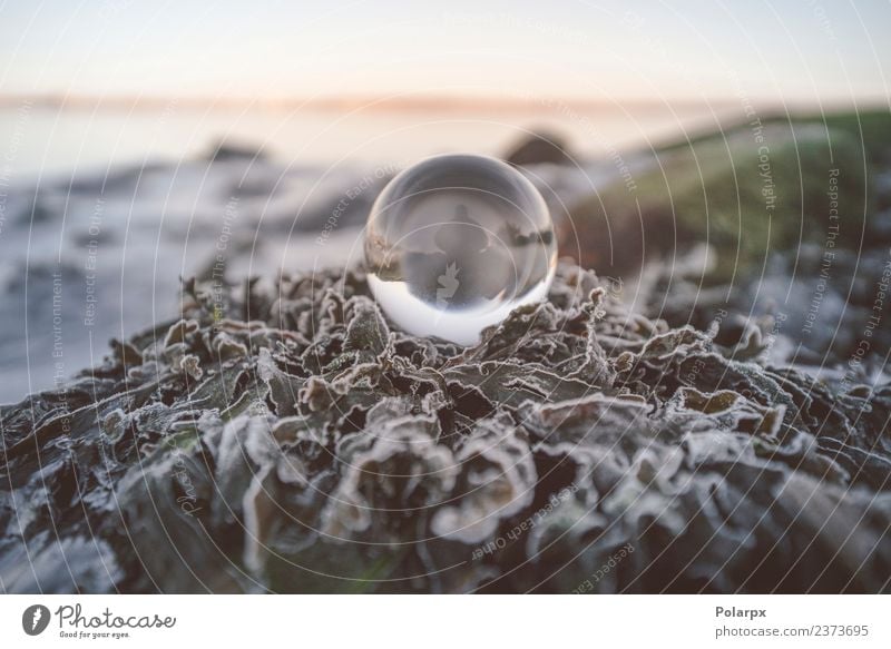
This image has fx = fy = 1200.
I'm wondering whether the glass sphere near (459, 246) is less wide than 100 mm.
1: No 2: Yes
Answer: 2
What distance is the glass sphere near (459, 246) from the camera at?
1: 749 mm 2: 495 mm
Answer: 2
